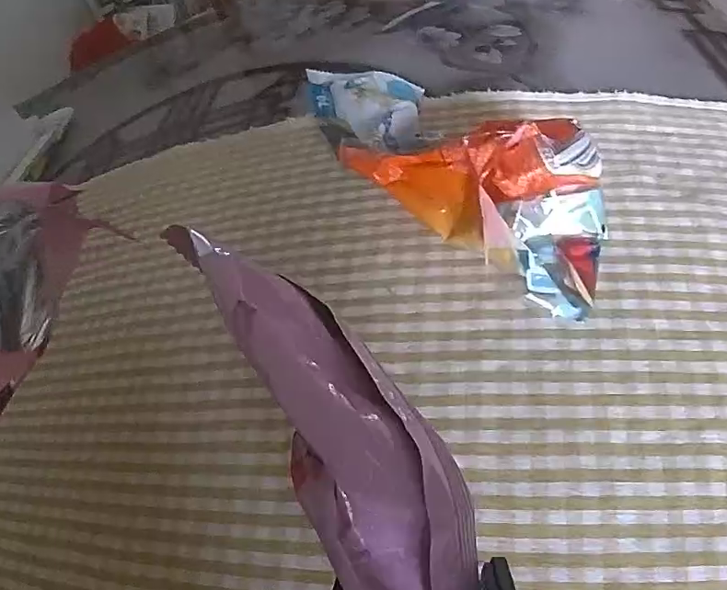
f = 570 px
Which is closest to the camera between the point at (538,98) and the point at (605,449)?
the point at (605,449)

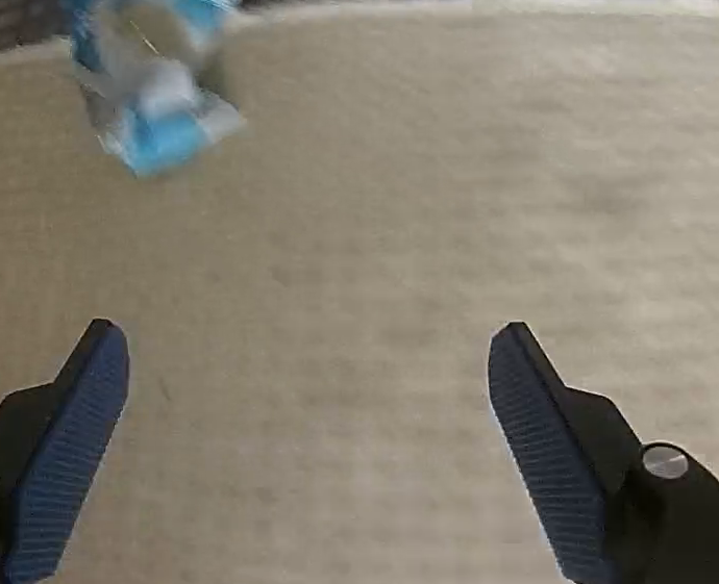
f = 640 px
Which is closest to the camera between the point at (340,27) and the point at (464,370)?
the point at (464,370)

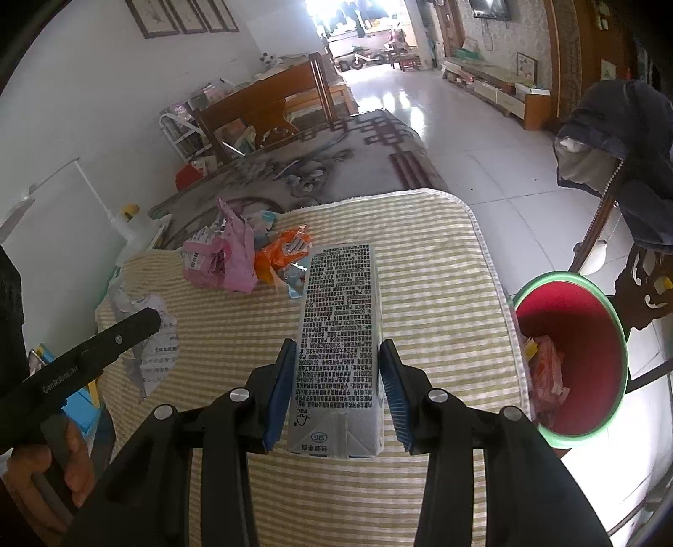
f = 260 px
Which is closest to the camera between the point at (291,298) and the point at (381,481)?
the point at (381,481)

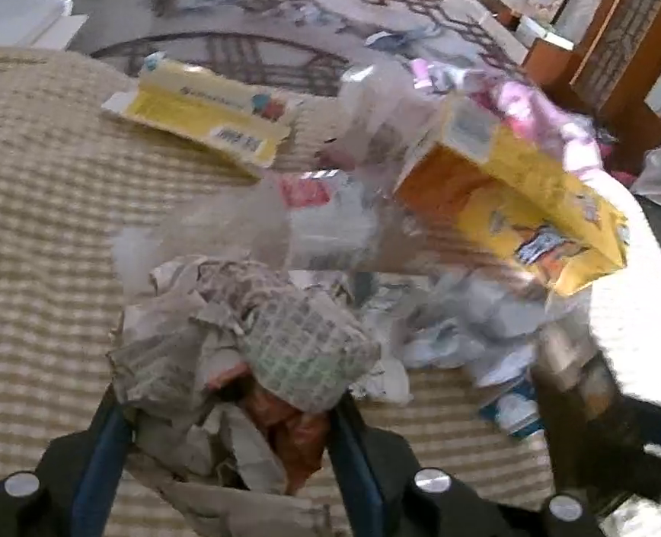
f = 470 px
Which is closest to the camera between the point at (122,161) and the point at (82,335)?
the point at (82,335)

